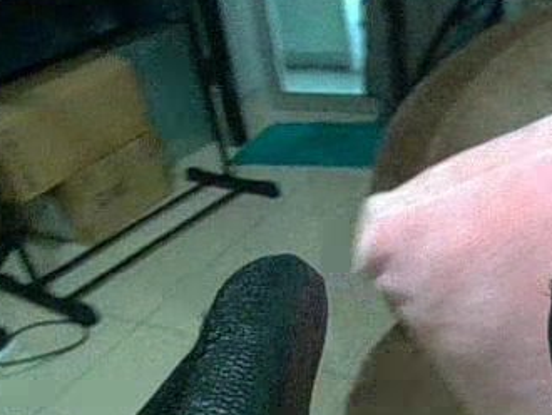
i need the depth for the spot at pixel (541,99)
Report lengths in inches. 28.7 inches.
depth of the spot at pixel (303,300)
Report lengths in inches. 3.4 inches.
Is the spot at pixel (276,358) at a shallower depth than the spot at pixel (497,338)? True or false? True.
depth from camera for the spot at pixel (198,370)
Report lengths in inches. 2.8 inches.
Please give distance of the spot at pixel (198,370) from the spot at pixel (474,350). Report lengths in inches. 7.8 inches.
